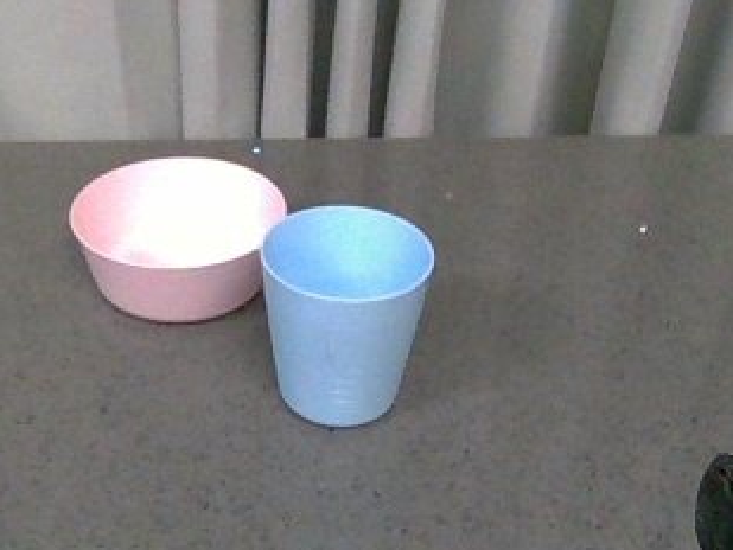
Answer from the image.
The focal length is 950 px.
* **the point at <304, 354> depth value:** 421 mm
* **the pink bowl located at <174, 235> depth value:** 568 mm
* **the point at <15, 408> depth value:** 435 mm
